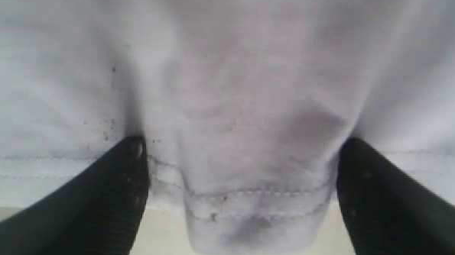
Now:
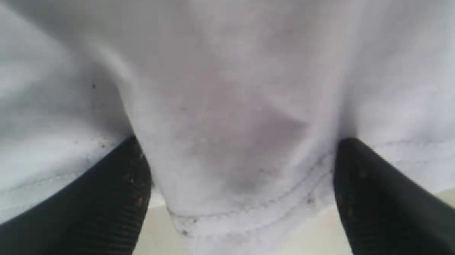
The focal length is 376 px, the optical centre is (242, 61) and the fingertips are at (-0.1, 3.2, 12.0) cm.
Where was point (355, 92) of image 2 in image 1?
[387, 98]
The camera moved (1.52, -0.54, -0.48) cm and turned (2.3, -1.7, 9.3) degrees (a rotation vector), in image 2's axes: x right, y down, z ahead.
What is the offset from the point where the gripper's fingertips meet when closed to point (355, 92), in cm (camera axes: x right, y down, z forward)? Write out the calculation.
In image 1: (387, 98)
Lens distortion: small
With the camera's turn undone = (387, 98) rotated by (-2.3, 1.7, -9.3) degrees = (406, 89)
Disparity in x = 406 − 355 = 51 px
Pixels from centre = 406 − 242 = 164 px
Depth = (focal length × move right − pixels from centre × move ahead) / disparity = (376 × 1.52 − 164 × (-0.48)) / 51 = (571.52 − (-78.72)) / 51 = 650.24 / 51 = 12.7 cm
Right of the camera = (x − centre x) × depth / focal length = (355 − 242) × 12.7 / 376 = 3.8 cm
Down from the camera = (y − centre y) × depth / focal length = (92 − 61) × 12.7 / 376 = 1.0 cm
Offset = (right, down, depth) − fingertips = (3.8, 1.0, 12.7) − (-0.1, 3.2, 12.0) = (3.9, -2.2, 0.7) cm
Would the fingertips close on that exact spot? no
